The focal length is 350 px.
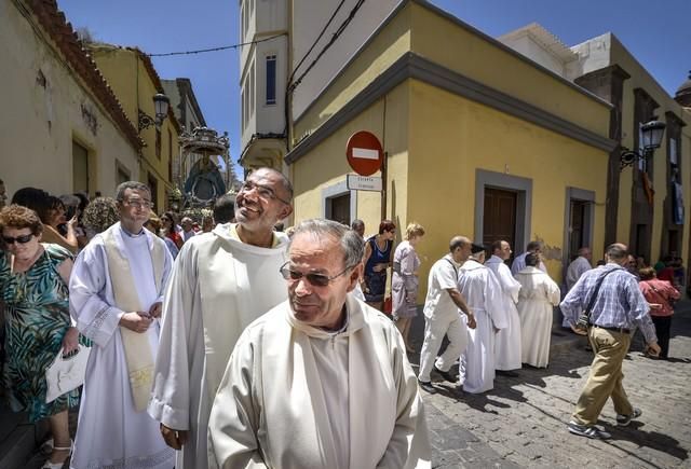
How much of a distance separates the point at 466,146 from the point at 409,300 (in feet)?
9.88

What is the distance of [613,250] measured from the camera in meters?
3.86

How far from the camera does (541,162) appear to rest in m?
7.60

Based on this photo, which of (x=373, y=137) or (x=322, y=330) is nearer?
(x=322, y=330)

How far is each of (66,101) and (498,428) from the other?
8006 millimetres

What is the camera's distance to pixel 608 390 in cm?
353

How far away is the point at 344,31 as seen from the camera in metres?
10.4

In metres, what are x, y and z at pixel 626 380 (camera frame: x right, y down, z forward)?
(4.04, 2.09, 5.09)

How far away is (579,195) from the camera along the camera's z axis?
8.52 meters

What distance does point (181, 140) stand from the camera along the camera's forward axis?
37.1 feet

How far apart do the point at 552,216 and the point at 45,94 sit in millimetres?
9612

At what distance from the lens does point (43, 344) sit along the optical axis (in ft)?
8.63

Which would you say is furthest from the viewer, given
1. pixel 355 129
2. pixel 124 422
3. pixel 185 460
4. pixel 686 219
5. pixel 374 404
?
pixel 686 219

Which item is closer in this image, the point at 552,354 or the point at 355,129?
the point at 552,354

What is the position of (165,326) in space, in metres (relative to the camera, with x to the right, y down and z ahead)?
(-0.96, 0.49, 1.88)

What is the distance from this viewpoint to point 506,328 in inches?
197

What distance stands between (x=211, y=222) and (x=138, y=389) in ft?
21.3

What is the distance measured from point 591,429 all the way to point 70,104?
8882mm

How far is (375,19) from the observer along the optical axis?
10477 millimetres

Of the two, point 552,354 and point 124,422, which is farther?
point 552,354

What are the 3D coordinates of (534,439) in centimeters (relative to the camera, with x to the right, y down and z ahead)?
(180, 195, 336)

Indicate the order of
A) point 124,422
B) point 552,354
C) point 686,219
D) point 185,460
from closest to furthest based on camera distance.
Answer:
point 185,460
point 124,422
point 552,354
point 686,219

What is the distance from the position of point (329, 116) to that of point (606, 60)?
7962 mm
